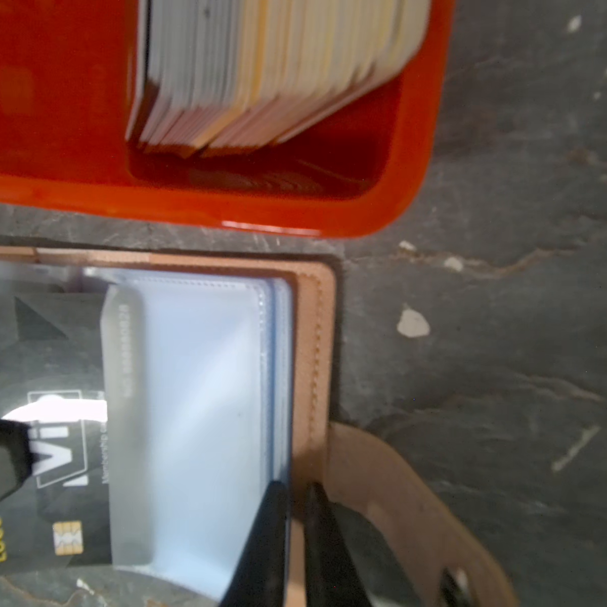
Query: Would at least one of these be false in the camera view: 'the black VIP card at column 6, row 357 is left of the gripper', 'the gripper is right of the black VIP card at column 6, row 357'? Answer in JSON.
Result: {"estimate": "no"}
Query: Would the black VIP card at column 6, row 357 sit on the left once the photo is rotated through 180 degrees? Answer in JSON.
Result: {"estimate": "no"}
